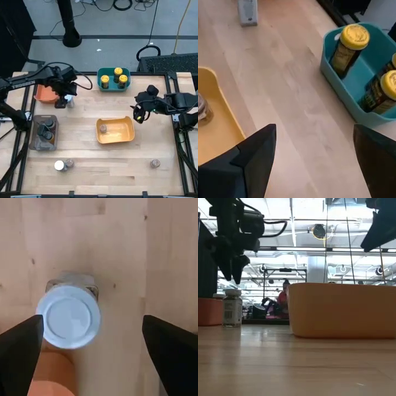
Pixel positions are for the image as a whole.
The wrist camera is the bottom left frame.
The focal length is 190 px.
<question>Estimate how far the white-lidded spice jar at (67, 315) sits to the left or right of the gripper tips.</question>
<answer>1.6 centimeters left</answer>
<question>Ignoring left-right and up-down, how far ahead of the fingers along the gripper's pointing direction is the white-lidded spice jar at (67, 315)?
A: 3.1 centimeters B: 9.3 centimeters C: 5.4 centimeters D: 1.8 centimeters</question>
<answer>D: 1.8 centimeters</answer>
